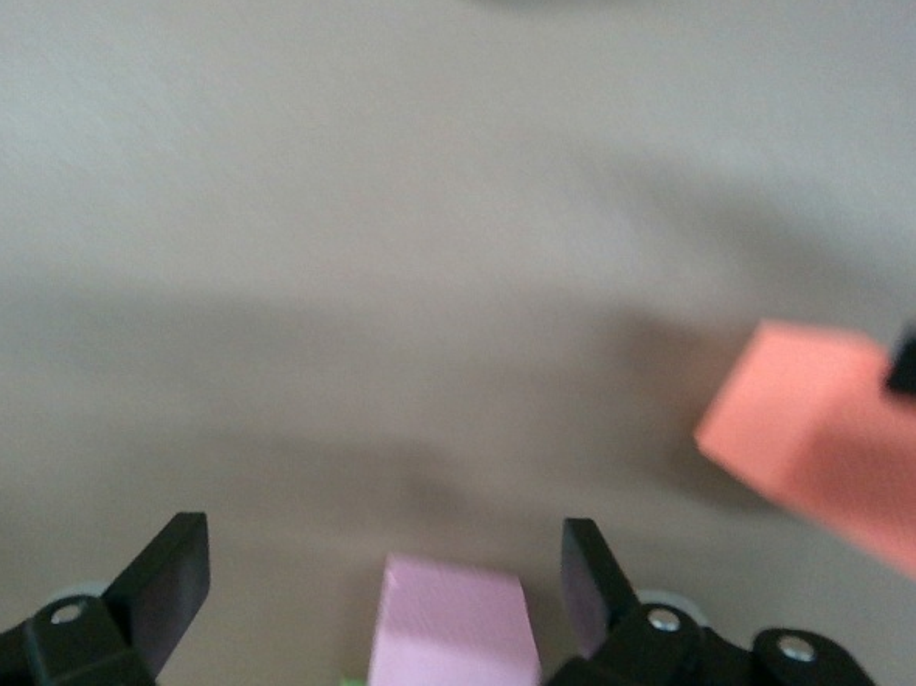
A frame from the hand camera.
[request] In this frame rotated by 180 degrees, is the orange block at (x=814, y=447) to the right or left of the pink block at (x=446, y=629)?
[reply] left
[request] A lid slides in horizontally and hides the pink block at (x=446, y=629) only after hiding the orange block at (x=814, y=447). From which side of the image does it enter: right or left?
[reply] right
